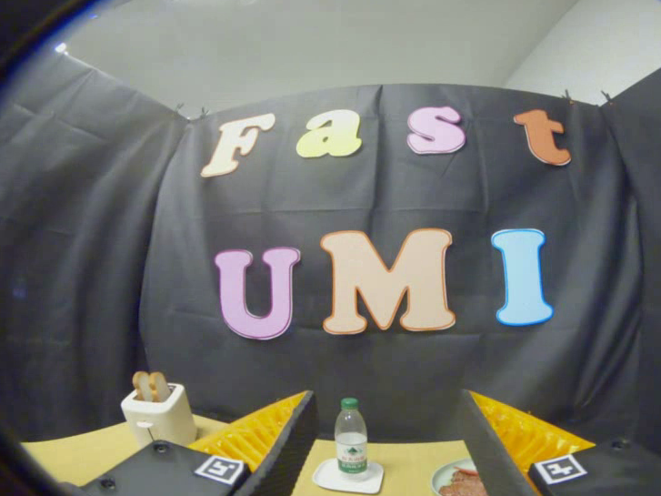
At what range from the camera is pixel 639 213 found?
0.551 meters

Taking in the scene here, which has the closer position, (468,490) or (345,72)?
(468,490)

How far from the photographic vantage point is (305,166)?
3.153 feet

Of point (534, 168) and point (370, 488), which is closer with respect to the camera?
point (370, 488)

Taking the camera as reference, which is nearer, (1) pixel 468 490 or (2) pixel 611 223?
(1) pixel 468 490

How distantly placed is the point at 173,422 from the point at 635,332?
4.130 ft

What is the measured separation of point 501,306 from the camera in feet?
2.182

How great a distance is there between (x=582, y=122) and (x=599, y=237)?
1.771 ft

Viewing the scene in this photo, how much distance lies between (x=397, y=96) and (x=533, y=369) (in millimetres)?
1139

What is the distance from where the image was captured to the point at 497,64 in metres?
1.568

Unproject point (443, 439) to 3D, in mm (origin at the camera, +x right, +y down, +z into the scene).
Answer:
(270, 581, 592)

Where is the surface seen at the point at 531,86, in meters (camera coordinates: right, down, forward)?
(1.129, -1.226, 1.271)

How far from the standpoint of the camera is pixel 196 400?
0.799 m

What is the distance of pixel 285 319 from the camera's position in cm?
80.4

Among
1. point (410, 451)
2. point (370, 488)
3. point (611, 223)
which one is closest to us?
point (370, 488)

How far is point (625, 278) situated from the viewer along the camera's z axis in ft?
1.770

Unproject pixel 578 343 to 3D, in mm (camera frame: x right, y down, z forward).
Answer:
(648, 283, 548)

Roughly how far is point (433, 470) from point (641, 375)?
2.362 ft

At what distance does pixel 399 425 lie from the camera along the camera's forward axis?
2.091 feet

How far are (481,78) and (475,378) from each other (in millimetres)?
2343

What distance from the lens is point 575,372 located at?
53.5 centimetres

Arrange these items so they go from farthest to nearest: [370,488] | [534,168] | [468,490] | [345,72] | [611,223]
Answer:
[345,72] > [534,168] > [611,223] > [370,488] > [468,490]

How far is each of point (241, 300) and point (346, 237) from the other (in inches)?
14.93
